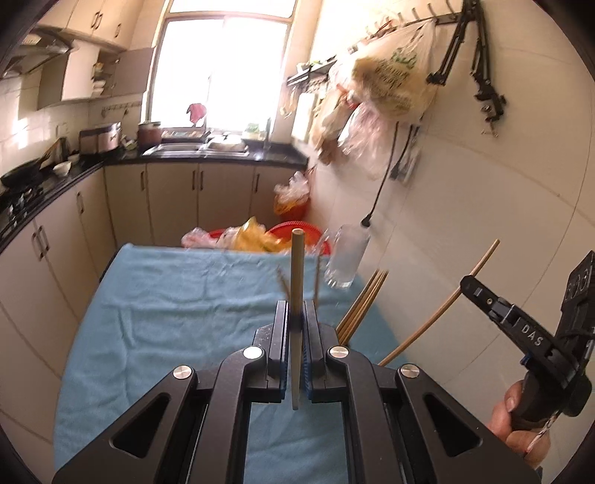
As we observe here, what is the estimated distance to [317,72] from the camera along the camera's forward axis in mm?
1033

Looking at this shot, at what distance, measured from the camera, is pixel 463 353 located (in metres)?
0.379

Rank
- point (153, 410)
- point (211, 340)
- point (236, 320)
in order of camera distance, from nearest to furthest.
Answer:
1. point (153, 410)
2. point (211, 340)
3. point (236, 320)

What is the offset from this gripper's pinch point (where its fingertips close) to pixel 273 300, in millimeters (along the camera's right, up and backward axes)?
(-50, -84, -377)

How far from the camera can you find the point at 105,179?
1107mm

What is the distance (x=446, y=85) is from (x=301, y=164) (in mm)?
1119

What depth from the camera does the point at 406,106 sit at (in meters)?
0.443

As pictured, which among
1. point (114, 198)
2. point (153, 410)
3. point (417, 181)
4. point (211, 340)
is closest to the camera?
point (153, 410)

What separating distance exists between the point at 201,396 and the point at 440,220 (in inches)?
23.40

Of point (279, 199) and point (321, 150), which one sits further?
point (279, 199)

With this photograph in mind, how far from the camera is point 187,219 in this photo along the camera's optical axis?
146.0 centimetres

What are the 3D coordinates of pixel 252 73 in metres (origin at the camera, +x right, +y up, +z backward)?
(-0.362, 1.475, -1.495)

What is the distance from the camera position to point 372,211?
74.7cm

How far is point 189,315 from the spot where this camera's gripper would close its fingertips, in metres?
0.376

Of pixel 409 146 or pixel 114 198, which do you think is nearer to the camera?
pixel 409 146

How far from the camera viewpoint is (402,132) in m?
0.584

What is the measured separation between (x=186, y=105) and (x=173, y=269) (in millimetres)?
1731

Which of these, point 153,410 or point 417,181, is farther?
point 417,181

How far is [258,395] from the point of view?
66 millimetres

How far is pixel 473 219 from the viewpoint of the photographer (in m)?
0.391

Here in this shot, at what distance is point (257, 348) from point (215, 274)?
49.6 cm

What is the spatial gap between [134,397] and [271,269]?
451mm

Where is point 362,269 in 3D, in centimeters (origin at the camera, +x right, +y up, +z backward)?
(25.2, -8.1, -83.0)

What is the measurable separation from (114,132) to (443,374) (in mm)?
2048

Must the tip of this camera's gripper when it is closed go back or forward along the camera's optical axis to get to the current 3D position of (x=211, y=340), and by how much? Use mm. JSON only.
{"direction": "forward", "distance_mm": 256}

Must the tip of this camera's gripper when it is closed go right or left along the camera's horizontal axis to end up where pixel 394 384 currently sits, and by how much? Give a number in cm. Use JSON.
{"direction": "right", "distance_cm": 3.5}

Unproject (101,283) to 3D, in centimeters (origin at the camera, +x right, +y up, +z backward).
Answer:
(-47.3, -8.6, -40.2)
